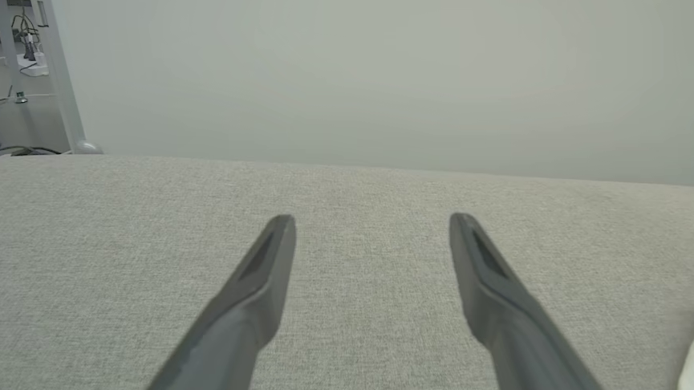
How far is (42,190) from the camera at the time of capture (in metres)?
0.332

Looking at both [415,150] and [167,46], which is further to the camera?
[415,150]

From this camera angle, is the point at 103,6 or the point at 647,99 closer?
the point at 103,6

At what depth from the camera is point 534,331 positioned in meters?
0.067

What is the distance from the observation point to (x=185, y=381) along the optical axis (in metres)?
0.061

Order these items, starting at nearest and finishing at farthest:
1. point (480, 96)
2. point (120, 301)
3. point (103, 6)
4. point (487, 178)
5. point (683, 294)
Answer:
point (120, 301) < point (683, 294) < point (487, 178) < point (103, 6) < point (480, 96)

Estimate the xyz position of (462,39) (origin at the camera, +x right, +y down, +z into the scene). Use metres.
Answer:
(0.170, -0.228, 0.574)

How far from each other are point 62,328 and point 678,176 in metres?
0.967

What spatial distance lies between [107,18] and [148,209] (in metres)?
0.381

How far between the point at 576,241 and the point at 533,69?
1.213ft

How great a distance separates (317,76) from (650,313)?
496 millimetres

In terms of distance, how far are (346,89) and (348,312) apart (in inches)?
17.19

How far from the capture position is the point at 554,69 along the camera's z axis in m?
0.606

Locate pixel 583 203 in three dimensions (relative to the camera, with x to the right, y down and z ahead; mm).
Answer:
(252, 9, 410)

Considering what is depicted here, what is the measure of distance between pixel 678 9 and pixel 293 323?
2.349 feet

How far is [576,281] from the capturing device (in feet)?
0.950

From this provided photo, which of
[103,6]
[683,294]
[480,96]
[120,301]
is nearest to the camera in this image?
[120,301]

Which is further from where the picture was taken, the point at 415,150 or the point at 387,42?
the point at 415,150

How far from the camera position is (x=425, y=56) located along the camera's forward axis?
1.926ft

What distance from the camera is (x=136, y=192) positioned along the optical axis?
0.338 m

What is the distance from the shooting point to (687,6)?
1.833 ft

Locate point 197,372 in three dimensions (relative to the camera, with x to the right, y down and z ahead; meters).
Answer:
(-0.024, 0.029, 0.063)

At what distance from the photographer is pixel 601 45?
58.8 centimetres
